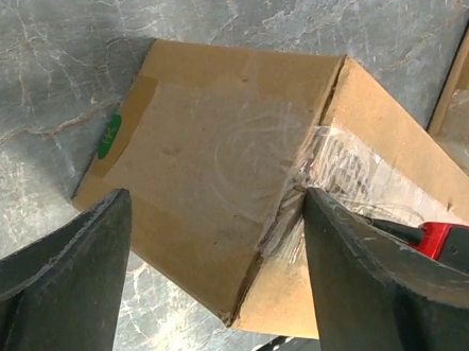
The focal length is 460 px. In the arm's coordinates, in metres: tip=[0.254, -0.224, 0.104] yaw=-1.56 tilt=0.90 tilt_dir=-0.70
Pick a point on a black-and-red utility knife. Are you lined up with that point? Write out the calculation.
Black-and-red utility knife: pixel (465, 247)
Going straight down, the gripper lands at: (86, 142)
Offset right in the image ≈ 0.048 m
Offset up in the image ≈ -0.010 m
Image right, in the arm's axes = (cos(yaw), sin(yaw)) = (cos(-1.56), sin(-1.56)) = (0.011, -1.000)
Image up, in the arm's axes = (-sin(yaw), cos(yaw)) = (1.000, 0.011)
Move = offset right × image right + offset up × image up = 0.048 × (0.011, -1.000) + (-0.010) × (1.000, 0.011) = (-0.009, -0.048) m
New position = tip + move = (0.254, -0.224) + (-0.009, -0.048) = (0.245, -0.272) m
Length of the move = √((-0.009)² + (-0.048)²) = 0.049 m
Lined up (within 0.02 m)? 0.049 ≥ 0.02, so no
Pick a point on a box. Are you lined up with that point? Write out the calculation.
Box: pixel (245, 124)
Going straight down, the gripper lands at: (86, 142)
Offset right in the image ≈ 0.021 m
Offset up in the image ≈ 0.021 m
Image right, in the arm's axes = (cos(yaw), sin(yaw)) = (cos(-1.56), sin(-1.56)) = (0.011, -1.000)
Image up, in the arm's axes = (-sin(yaw), cos(yaw)) = (1.000, 0.011)
Move = offset right × image right + offset up × image up = 0.021 × (0.011, -1.000) + 0.021 × (1.000, 0.011) = (0.021, -0.021) m
New position = tip + move = (0.254, -0.224) + (0.021, -0.021) = (0.275, -0.245) m
Length of the move = √(0.021² + (-0.021)²) = 0.030 m
Lined up (within 0.02 m)? 0.030 ≥ 0.02, so no
